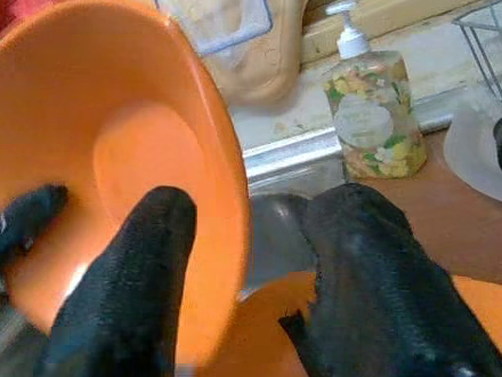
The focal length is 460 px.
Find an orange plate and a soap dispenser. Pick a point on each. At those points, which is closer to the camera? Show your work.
Orange plate: pixel (97, 102), depth ≈ 28.9 cm
Soap dispenser: pixel (366, 87), depth ≈ 44.2 cm
Depths: 28.9 < 44.2
Closer to the camera: orange plate
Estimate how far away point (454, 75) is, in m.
0.53
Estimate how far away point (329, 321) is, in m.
0.08
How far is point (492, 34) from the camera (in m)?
0.50
